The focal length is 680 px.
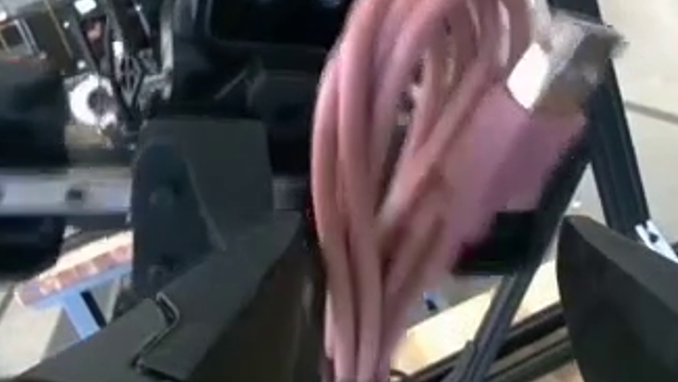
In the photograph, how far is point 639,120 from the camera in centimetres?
340.1

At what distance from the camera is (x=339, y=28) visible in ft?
0.625

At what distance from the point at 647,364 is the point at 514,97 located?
0.042m

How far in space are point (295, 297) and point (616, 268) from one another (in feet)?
0.140

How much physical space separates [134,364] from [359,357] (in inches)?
2.34

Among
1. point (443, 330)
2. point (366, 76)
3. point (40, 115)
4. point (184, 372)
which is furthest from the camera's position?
point (443, 330)

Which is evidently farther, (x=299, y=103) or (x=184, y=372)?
(x=299, y=103)

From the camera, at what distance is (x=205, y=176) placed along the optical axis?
15.9 cm

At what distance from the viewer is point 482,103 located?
10.1cm

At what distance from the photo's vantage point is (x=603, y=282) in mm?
88

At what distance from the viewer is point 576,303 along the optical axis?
9.8 cm

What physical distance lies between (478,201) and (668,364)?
0.039m

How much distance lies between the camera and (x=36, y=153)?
171mm

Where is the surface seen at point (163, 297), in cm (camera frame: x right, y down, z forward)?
(-1.9, 1.2, 7.7)

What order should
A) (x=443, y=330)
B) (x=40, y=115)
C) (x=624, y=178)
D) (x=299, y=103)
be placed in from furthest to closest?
(x=443, y=330) → (x=624, y=178) → (x=299, y=103) → (x=40, y=115)

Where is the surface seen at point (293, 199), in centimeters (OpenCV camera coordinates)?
(-1.2, 0.2, 18.5)

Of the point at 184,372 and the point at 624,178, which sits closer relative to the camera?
the point at 184,372

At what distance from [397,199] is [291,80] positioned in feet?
0.288

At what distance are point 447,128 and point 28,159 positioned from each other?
11.6 cm

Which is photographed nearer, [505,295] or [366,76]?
[366,76]

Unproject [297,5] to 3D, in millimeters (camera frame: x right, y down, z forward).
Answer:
(-11, -51, 182)

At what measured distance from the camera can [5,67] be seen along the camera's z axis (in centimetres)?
16.4

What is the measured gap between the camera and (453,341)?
0.810 metres
